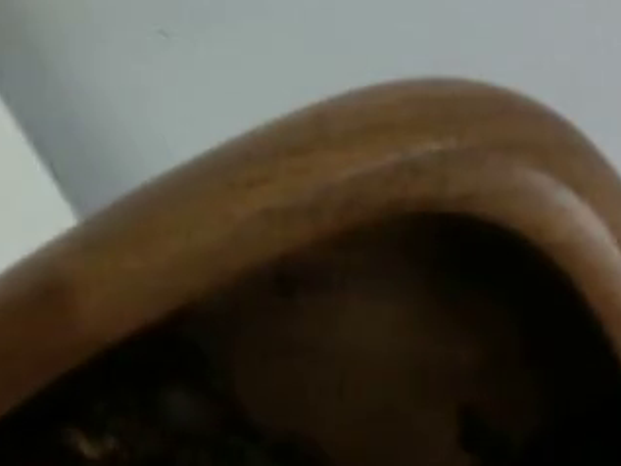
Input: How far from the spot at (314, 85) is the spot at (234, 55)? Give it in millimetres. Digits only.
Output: 37
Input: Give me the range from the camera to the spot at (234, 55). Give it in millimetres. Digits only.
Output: 501
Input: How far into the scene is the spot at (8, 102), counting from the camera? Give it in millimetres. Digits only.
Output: 572
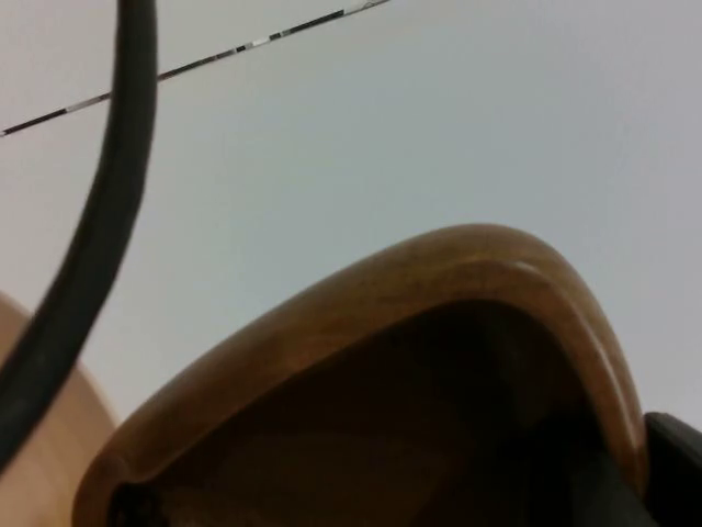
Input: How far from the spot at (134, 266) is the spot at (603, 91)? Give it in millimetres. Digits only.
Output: 286
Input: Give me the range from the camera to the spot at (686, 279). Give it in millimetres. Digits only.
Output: 373
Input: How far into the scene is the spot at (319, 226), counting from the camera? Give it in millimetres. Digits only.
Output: 397
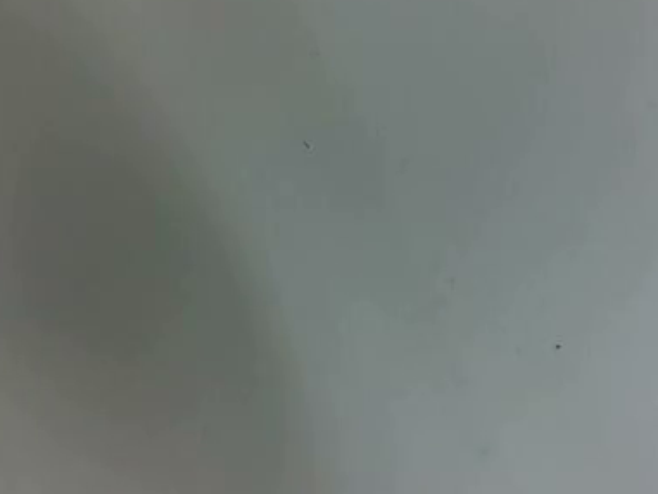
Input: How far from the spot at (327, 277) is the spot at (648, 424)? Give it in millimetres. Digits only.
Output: 136
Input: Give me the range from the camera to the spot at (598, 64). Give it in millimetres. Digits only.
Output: 393
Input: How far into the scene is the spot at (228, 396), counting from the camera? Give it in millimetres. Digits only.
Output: 288
